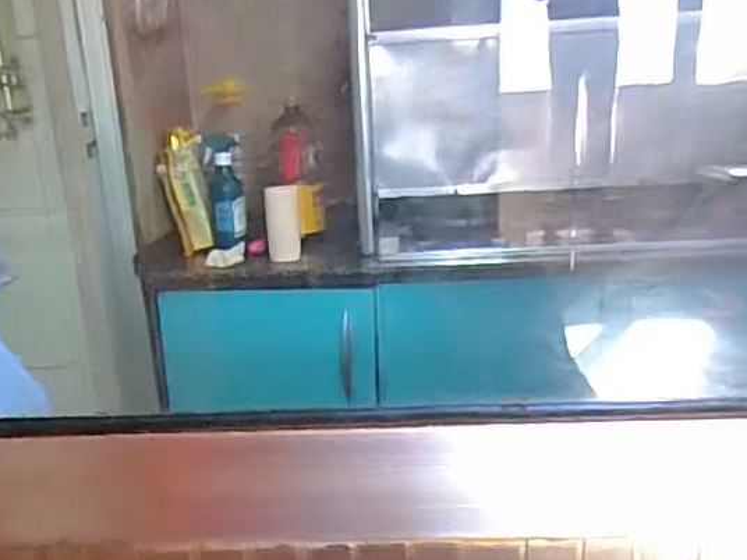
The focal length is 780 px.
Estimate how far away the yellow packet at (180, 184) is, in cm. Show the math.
Edges: (174, 128), (191, 256)
Physical size ~ 25.5 cm
Size in the image = sqrt((191 - 174)**2 + (256 - 128)**2) = 129 px
Depth = focal length * physical size / size in the image = 780 * 25.5 / 129 = 154.2 cm
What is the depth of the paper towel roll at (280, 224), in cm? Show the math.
Edges: (280, 185), (285, 263)
Physical size ~ 14.6 cm
Size in the image = sqrt((285 - 280)**2 + (263 - 185)**2) = 78 px
Depth = focal length * physical size / size in the image = 780 * 14.6 / 78 = 146.0 cm
